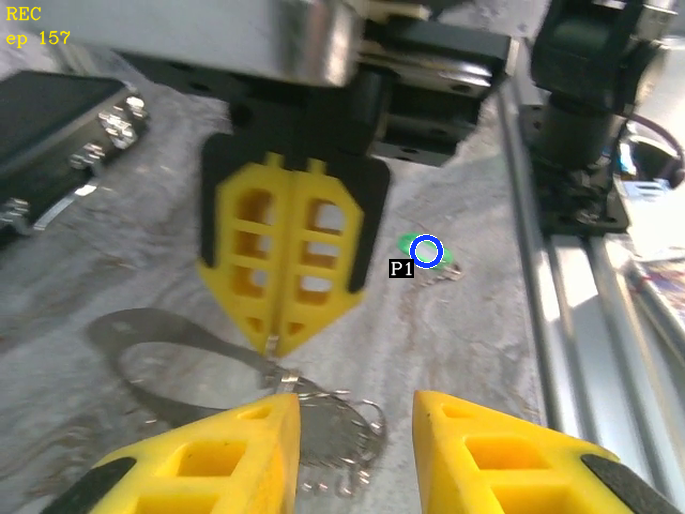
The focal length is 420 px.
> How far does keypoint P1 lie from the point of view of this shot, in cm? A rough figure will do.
35 cm
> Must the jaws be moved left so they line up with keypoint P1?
no
